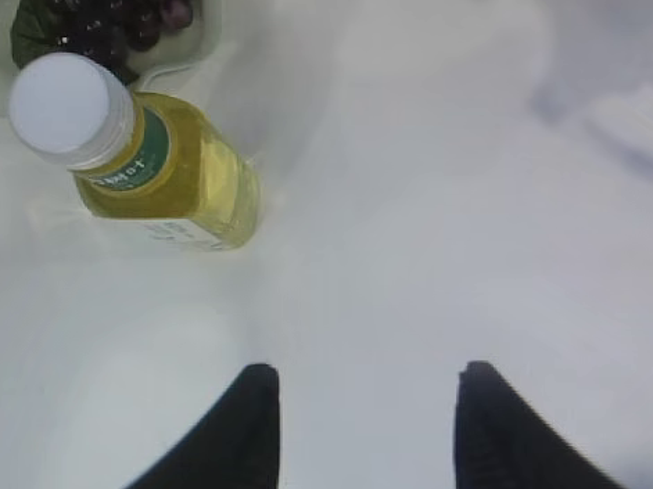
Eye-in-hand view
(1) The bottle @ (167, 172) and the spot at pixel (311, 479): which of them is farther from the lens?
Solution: spot at pixel (311, 479)
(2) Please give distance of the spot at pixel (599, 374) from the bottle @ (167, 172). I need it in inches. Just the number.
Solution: 11.1
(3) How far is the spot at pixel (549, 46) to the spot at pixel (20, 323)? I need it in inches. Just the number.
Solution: 15.4
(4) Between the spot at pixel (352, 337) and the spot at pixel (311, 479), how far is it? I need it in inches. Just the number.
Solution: 3.5
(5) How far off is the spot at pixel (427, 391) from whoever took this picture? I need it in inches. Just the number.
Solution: 16.7
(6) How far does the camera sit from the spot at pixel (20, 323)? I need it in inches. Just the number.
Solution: 18.0
